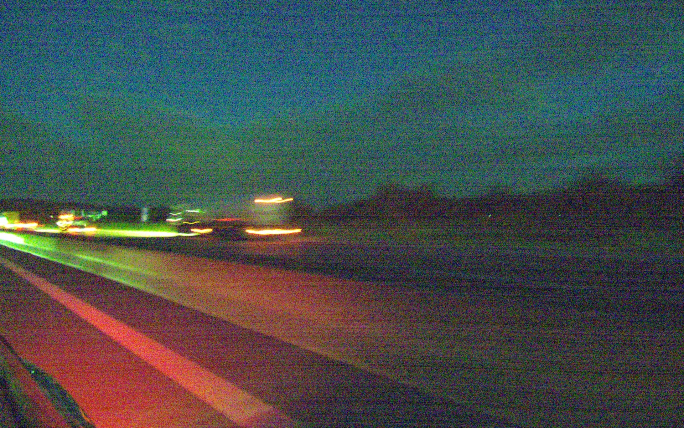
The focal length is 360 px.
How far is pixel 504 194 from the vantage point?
2995 cm

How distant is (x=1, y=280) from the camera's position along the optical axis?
9.08m

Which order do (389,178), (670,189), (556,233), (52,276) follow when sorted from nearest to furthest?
(52,276), (556,233), (670,189), (389,178)

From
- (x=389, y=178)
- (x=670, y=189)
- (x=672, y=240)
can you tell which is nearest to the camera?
(x=672, y=240)

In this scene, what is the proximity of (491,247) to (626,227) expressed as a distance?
8.60 metres

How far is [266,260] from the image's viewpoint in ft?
46.8

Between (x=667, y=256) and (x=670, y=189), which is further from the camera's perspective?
(x=670, y=189)

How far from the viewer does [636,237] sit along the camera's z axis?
18659 millimetres

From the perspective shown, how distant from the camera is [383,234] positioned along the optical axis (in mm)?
29028

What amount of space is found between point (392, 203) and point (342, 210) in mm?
8373

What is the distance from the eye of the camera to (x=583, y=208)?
26391mm

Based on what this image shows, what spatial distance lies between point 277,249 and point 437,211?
20.8 metres

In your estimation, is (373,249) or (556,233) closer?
(373,249)

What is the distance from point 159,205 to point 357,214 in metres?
52.3

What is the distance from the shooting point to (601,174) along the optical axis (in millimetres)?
26074

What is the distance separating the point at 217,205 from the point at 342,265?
19.0 metres

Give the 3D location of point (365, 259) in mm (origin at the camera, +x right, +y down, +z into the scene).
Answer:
(1150, 1797, 14075)

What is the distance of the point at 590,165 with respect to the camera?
26.4 meters

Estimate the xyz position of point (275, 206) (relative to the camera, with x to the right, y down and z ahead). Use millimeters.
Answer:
(-4032, -423, 23433)

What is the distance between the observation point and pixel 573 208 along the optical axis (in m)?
26.4

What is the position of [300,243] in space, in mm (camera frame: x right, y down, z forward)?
(-2455, 1970, 23798)

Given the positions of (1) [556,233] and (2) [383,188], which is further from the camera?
(2) [383,188]

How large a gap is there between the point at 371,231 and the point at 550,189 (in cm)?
1467
